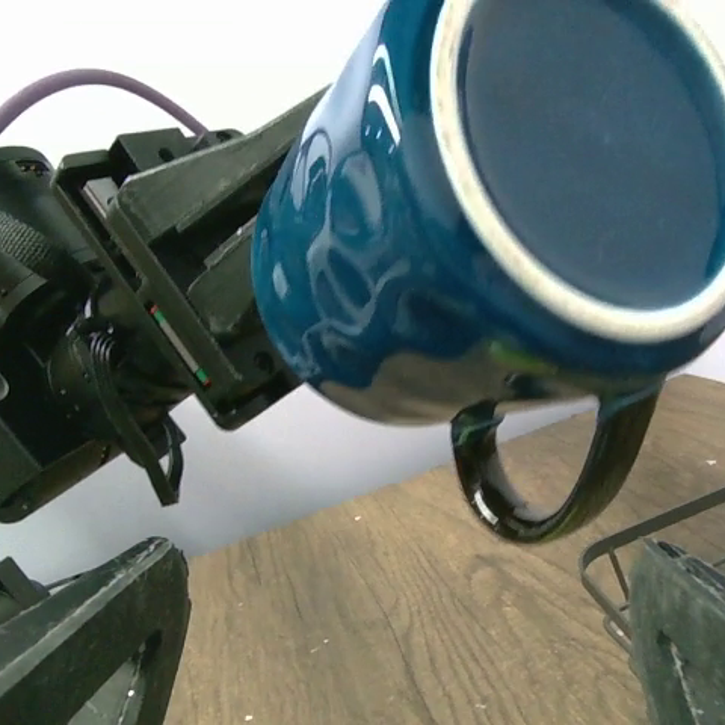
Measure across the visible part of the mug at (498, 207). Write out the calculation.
Physical span ≈ 8.0 cm
Opposite edges: (326, 93), (707, 347)
Span in the image = √((707 - 326)² + (347 - 93)²) = 458 px
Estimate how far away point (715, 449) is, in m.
0.603
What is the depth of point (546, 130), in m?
0.092
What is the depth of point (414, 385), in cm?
12.0
